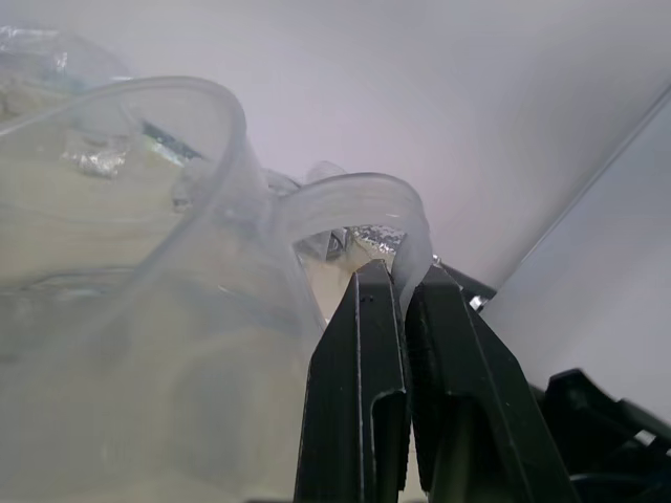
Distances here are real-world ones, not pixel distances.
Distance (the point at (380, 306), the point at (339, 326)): 0.8 centimetres
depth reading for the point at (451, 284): 7.5 centimetres
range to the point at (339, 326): 6.8 centimetres
